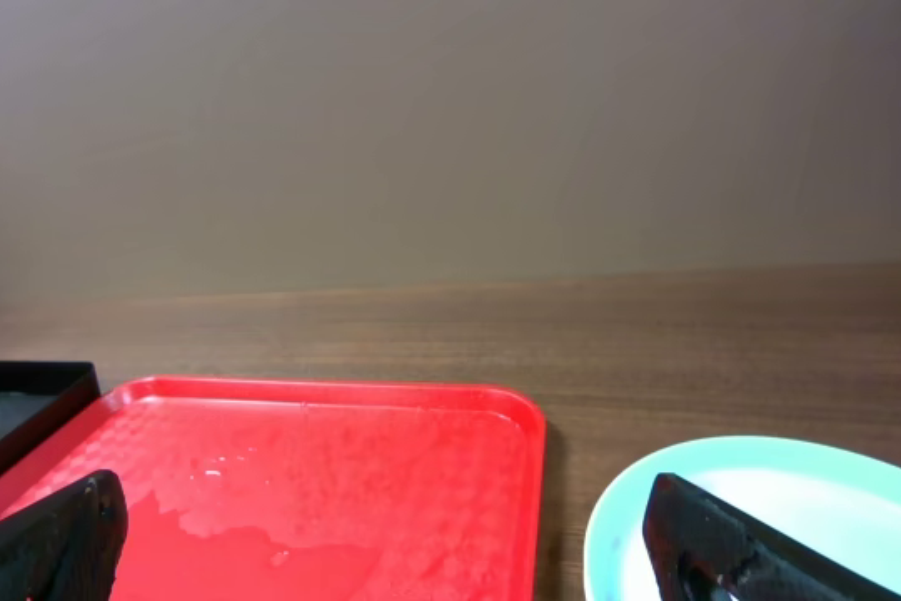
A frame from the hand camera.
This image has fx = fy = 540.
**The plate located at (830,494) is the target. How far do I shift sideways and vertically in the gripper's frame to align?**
right 23.1 cm / down 13.8 cm

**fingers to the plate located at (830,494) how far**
30.4 cm

